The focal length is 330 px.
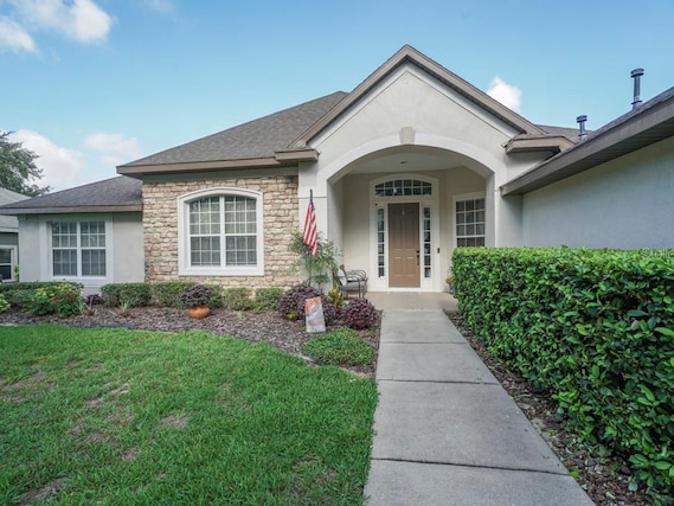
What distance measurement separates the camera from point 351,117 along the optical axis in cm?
743

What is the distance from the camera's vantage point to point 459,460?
247cm

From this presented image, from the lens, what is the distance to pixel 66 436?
9.18ft

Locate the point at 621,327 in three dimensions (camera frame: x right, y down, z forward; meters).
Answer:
(1.90, 0.50, 2.22)

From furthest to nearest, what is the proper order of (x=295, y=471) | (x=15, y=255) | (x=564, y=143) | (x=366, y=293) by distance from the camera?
(x=15, y=255), (x=366, y=293), (x=564, y=143), (x=295, y=471)

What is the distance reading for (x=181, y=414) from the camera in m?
3.14

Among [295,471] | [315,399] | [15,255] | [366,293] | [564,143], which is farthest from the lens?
[15,255]

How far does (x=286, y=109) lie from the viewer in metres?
11.1

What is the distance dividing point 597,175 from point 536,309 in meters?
2.68

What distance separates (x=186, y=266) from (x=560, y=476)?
28.4 ft

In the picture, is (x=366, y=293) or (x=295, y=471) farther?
(x=366, y=293)

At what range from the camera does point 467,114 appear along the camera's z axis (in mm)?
7072

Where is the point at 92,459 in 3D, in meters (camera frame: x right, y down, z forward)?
(-1.85, 1.56, 2.47)

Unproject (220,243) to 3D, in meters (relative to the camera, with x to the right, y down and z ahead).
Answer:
(-3.08, -0.26, 8.69)

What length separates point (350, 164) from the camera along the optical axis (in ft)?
24.8

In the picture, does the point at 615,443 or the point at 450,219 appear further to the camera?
the point at 450,219

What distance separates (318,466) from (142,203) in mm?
8966

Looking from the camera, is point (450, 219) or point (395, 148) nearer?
point (395, 148)

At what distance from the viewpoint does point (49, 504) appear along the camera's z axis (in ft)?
6.66

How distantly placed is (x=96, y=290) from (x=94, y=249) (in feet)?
4.07

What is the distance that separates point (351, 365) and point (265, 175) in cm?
549

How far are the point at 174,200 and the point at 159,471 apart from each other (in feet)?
25.3

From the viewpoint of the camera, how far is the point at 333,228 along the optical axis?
326 inches
